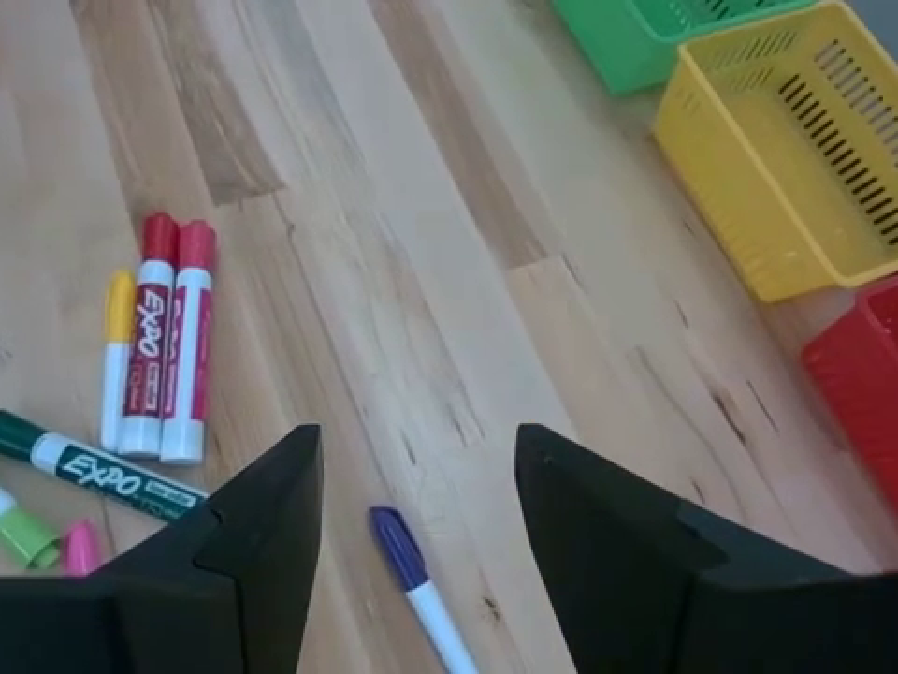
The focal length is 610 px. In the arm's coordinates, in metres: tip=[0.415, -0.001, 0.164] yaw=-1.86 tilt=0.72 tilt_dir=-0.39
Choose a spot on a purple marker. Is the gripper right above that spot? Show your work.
Purple marker: pixel (390, 530)
Spot straight below the gripper: (350, 518)
Offset right in the image ≈ 0.017 m
Offset up in the image ≈ -0.007 m
Image right, in the arm's axes = (cos(yaw), sin(yaw)) = (cos(-1.86), sin(-1.86)) = (-0.285, -0.958)
Image up, in the arm's axes = (-sin(yaw), cos(yaw)) = (0.958, -0.285)
Move = offset right × image right + offset up × image up = 0.017 × (-0.285, -0.958) + (-0.007) × (0.958, -0.285) = (-0.012, -0.014) m
Goal = tip + move = (0.415, -0.001) + (-0.012, -0.014) = (0.403, -0.015) m
Distance to move = √((-0.012)² + (-0.014)²) = 0.018 m
Lined up (within 0.02 m)? 0.018 < 0.02, so yes
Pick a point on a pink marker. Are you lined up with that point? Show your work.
Pink marker: pixel (186, 373)
Spot straight below the gripper: (350, 518)
Offset right in the image ≈ -0.077 m
Offset up in the image ≈ 0.062 m
Image right, in the arm's axes = (cos(yaw), sin(yaw)) = (cos(-1.86), sin(-1.86)) = (-0.285, -0.958)
Image up, in the arm's axes = (-sin(yaw), cos(yaw)) = (0.958, -0.285)
Move = offset right × image right + offset up × image up = -0.077 × (-0.285, -0.958) + 0.062 × (0.958, -0.285) = (0.081, 0.056) m
Goal = tip + move = (0.415, -0.001) + (0.081, 0.056) = (0.496, 0.055) m
Distance to move = √(0.081² + 0.056²) = 0.098 m
Lined up (within 0.02 m)? 0.098 ≥ 0.02, so no
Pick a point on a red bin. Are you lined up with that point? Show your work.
Red bin: pixel (880, 362)
Spot straight below the gripper: (350, 518)
Offset right in the image ≈ 0.236 m
Offset up in the image ≈ 0.065 m
Image right, in the arm's axes = (cos(yaw), sin(yaw)) = (cos(-1.86), sin(-1.86)) = (-0.285, -0.958)
Image up, in the arm's axes = (-sin(yaw), cos(yaw)) = (0.958, -0.285)
Move = offset right × image right + offset up × image up = 0.236 × (-0.285, -0.958) + 0.065 × (0.958, -0.285) = (-0.005, -0.245) m
Goal = tip + move = (0.415, -0.001) + (-0.005, -0.245) = (0.410, -0.246) m
Distance to move = √((-0.005)² + (-0.245)²) = 0.245 m
Lined up (within 0.02 m)? 0.245 ≥ 0.02, so no
